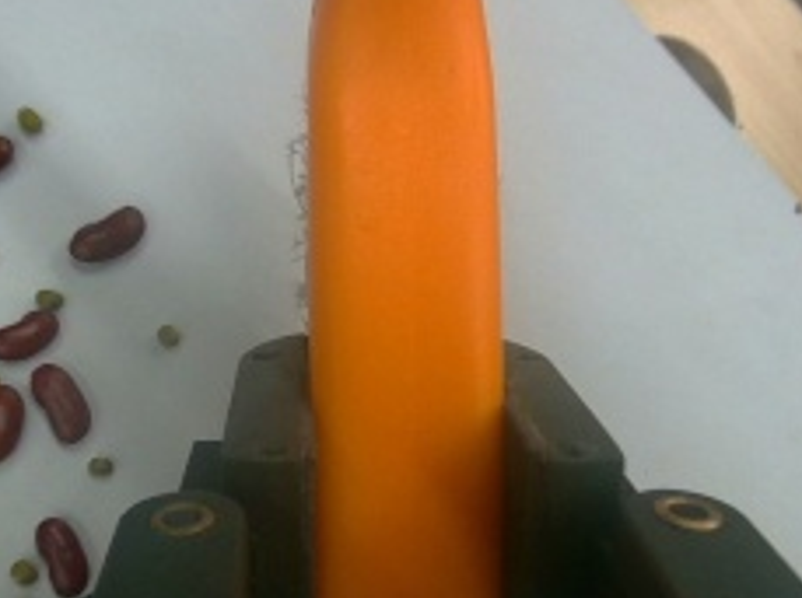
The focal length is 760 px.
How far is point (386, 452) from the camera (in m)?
0.079
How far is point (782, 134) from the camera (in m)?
0.277
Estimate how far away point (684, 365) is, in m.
0.221
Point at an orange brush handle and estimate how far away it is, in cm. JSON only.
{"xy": [401, 145], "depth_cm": 7.5}
